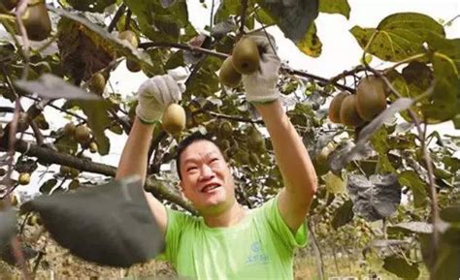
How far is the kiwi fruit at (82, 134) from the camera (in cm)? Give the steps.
Endpoints: (82, 124), (82, 143)
Actual size ≈ 6.0 cm
Size in the image = 143 - 124 = 19 px
Focal length ≈ 730 px
Distance from the camera = focal length × actual size / size in the image = 730 × 6.0 / 19 = 230.5 cm
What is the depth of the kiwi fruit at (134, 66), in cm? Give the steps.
Endpoints: (126, 66), (141, 66)
Actual size ≈ 3.3 cm
Size in the image = 141 - 126 = 15 px
Distance from the camera = focal length × actual size / size in the image = 730 × 3.3 / 15 = 160.6 cm
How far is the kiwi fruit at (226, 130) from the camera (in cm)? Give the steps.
Endpoints: (225, 121), (225, 138)
Actual size ≈ 6.3 cm
Size in the image = 138 - 121 = 17 px
Distance from the camera = focal length × actual size / size in the image = 730 × 6.3 / 17 = 270.5 cm
